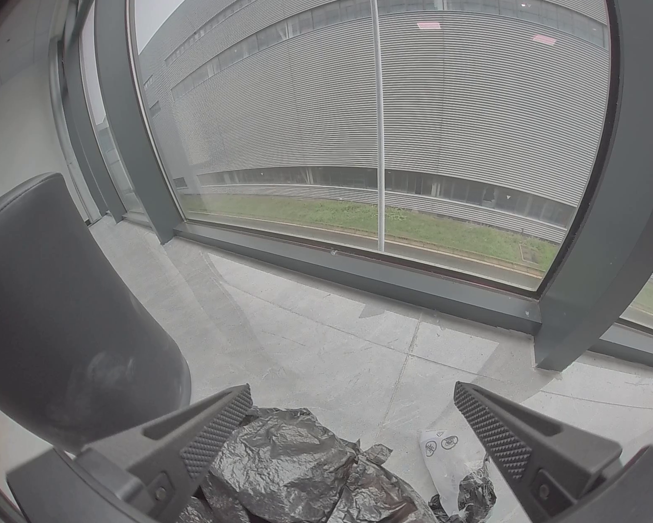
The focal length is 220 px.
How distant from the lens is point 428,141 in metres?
0.34

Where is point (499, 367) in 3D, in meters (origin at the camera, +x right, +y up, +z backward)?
(0.314, -0.189, -0.293)

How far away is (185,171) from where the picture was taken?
30.32 inches

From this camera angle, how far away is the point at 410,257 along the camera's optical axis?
0.49m

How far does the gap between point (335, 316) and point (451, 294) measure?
250 millimetres

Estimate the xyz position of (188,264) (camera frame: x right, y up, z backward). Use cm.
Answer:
(-50.5, -0.6, -72.8)

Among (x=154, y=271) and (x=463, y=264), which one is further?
(x=154, y=271)

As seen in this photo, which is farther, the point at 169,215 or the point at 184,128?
the point at 169,215

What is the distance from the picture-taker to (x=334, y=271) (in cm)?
51.7

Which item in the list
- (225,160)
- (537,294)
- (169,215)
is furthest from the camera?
(169,215)

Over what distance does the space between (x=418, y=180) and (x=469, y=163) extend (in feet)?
0.34

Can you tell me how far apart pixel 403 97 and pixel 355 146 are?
0.14 m

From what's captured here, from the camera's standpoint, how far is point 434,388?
298 millimetres

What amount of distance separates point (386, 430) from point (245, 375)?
0.903 feet

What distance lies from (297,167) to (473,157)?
39.5 centimetres

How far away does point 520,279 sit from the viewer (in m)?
0.36

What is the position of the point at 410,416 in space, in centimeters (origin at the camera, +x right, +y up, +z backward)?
(12.9, -24.2, -27.2)

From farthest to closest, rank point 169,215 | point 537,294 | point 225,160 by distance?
1. point 169,215
2. point 225,160
3. point 537,294

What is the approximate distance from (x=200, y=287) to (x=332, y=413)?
1.738 ft

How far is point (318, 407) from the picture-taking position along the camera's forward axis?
0.31m

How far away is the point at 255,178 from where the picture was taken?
620 mm

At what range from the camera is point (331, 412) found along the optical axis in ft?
0.99

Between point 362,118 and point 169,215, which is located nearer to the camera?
point 362,118
